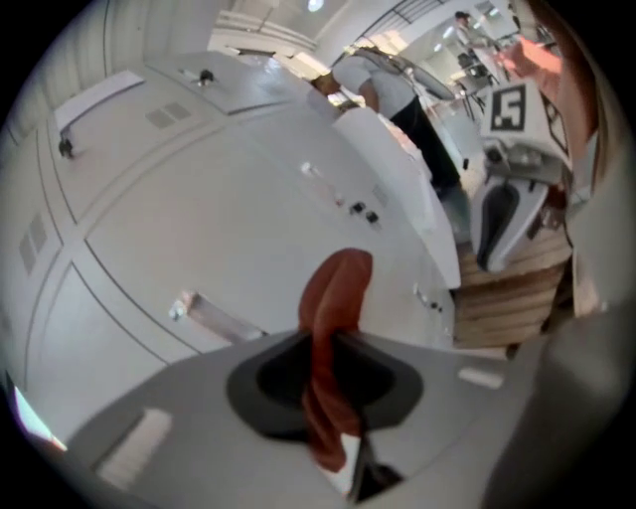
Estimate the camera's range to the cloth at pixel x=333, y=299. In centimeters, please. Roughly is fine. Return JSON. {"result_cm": 10}
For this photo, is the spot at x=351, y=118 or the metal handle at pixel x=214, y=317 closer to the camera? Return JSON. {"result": "metal handle at pixel x=214, y=317"}
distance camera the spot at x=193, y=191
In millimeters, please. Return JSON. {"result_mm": 146}
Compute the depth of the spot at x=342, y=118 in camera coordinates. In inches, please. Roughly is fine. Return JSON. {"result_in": 15}
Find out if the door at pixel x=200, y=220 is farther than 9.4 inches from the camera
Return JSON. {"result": false}
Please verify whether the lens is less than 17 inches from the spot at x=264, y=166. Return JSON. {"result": true}
